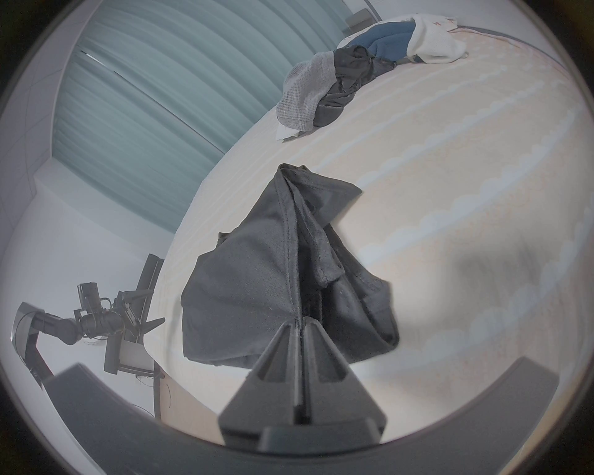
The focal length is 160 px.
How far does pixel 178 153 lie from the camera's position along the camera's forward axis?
128.0cm

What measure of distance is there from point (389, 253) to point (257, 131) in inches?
34.02

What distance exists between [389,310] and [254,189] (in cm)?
31.7

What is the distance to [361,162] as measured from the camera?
0.540ft

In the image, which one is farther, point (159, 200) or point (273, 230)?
point (159, 200)

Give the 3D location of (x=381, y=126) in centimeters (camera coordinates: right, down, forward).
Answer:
(11.1, -14.7, 16.9)

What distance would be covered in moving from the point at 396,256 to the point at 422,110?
0.196m

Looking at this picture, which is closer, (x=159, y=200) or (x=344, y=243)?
(x=344, y=243)

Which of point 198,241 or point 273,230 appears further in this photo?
point 198,241

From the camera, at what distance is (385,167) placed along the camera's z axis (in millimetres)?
141

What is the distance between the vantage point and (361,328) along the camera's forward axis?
8.7 centimetres

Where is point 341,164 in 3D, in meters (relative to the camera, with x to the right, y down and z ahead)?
(0.055, -0.092, 0.186)

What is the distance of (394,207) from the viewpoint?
0.119m

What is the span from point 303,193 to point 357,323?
5.09 inches

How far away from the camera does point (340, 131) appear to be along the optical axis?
8.79 inches

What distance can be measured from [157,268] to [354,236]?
2599 mm

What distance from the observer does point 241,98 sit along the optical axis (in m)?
1.023

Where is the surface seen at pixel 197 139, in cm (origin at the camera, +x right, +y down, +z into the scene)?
(-94.2, -93.7, 121.8)

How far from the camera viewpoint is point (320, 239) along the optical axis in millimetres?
125

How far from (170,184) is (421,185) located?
218.5 centimetres

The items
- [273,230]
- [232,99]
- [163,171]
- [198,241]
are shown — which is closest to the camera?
[273,230]

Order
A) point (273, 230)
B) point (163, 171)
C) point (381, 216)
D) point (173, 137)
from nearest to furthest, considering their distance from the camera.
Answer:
point (381, 216) → point (273, 230) → point (173, 137) → point (163, 171)

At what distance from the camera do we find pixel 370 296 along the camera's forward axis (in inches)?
3.82
